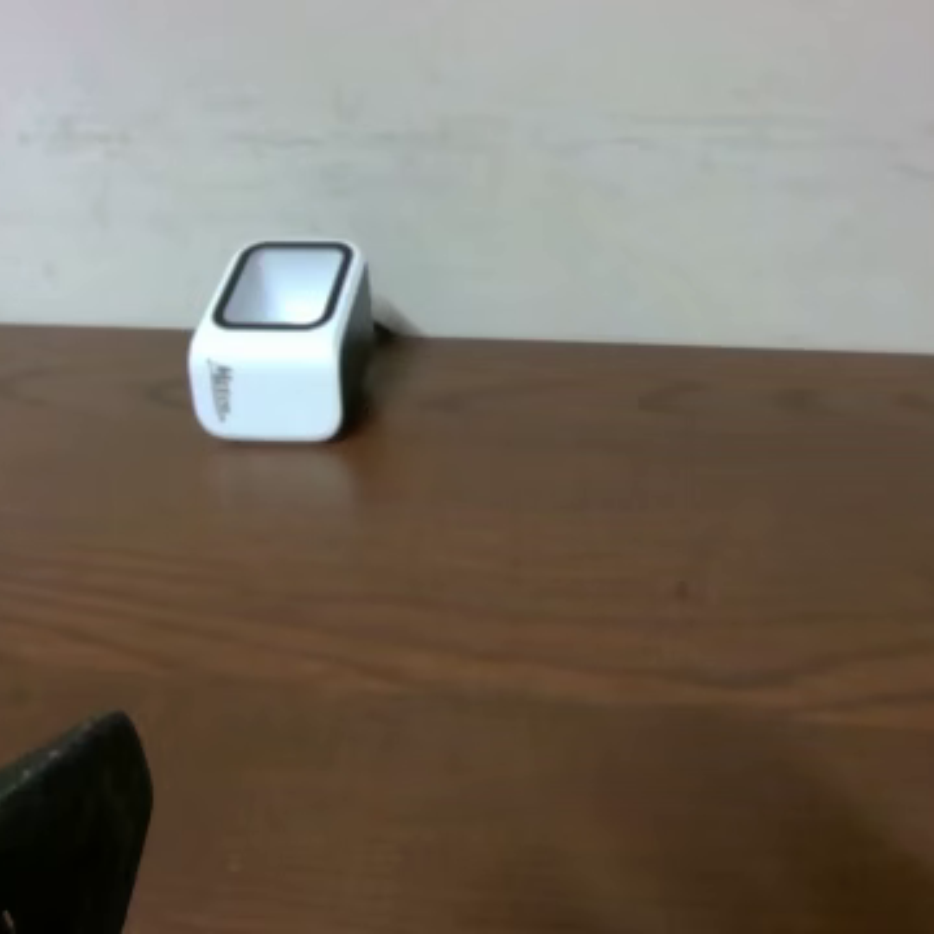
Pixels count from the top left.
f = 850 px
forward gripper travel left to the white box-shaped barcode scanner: 379 mm
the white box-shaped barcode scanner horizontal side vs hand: Left
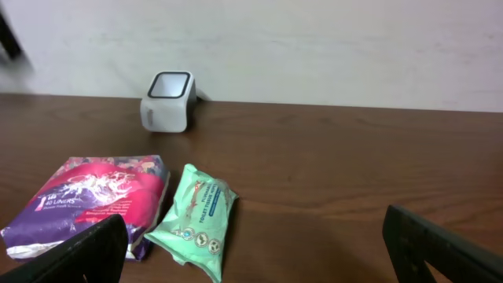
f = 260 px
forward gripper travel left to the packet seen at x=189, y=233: 113 mm
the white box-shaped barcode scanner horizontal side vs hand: Left
